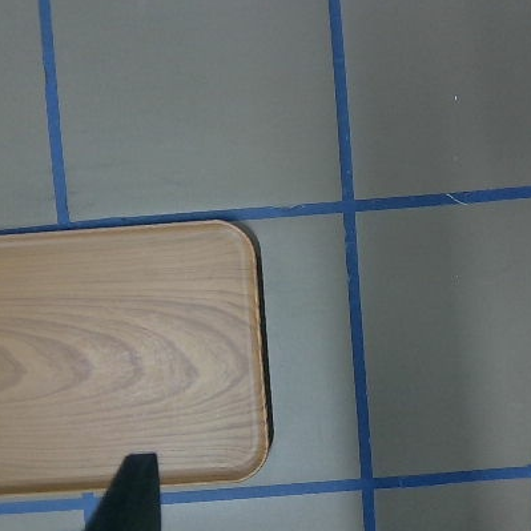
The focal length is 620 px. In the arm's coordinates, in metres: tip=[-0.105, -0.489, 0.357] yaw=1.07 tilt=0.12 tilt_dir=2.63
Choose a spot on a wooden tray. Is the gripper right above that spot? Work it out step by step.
Wooden tray: at (59, 353)
Where the gripper would land: (313, 314)
Gap right in the picture ≈ -0.219 m
Gap up in the picture ≈ -0.030 m
Picture right, in the arm's axes = (cos(yaw), sin(yaw)) = (cos(1.07), sin(1.07)) = (0.480, 0.877)
Picture up, in the arm's axes = (-sin(yaw), cos(yaw)) = (-0.877, 0.480)
Move = gap right × picture right + gap up × picture up = -0.219 × (0.480, 0.877) + (-0.030) × (-0.877, 0.480) = (-0.079, -0.206) m
Goal = tip + move = (-0.105, -0.489) + (-0.079, -0.206) = (-0.184, -0.695) m
Length of the move = √((-0.079)² + (-0.206)²) = 0.221 m
Lined up (within 0.02 m)? 0.221 ≥ 0.02, so no
